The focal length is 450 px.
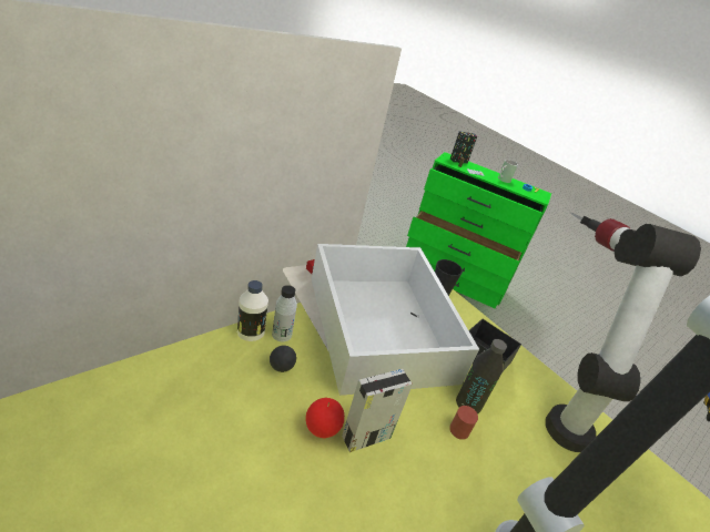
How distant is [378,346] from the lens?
1109 millimetres

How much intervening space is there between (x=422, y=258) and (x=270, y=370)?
0.52 m

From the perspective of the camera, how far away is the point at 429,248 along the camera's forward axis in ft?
8.27

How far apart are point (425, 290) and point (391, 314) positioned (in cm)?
11.6

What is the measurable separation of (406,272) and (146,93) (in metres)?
0.78

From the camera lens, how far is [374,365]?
0.94m

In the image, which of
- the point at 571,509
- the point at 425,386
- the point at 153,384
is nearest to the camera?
the point at 571,509

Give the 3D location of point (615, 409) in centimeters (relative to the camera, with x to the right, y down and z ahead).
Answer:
(126.0, 69.8, 208.5)

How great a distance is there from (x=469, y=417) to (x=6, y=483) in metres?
0.78

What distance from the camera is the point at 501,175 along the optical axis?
7.672 ft

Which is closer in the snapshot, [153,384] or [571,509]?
[571,509]

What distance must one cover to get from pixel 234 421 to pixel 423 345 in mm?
486

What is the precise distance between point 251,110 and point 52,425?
78.9 centimetres

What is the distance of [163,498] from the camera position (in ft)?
2.46

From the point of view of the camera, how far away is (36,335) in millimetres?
1179

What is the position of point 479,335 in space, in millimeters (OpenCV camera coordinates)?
(338, 188, 1196)

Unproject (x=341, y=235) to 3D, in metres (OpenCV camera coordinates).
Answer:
(-0.047, -0.110, 1.650)

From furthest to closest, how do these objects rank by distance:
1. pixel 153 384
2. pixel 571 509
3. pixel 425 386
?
pixel 425 386 > pixel 153 384 > pixel 571 509

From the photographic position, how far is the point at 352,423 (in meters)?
0.84

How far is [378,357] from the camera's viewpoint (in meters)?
0.93

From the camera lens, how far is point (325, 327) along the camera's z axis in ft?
3.63

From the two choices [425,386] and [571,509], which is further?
[425,386]
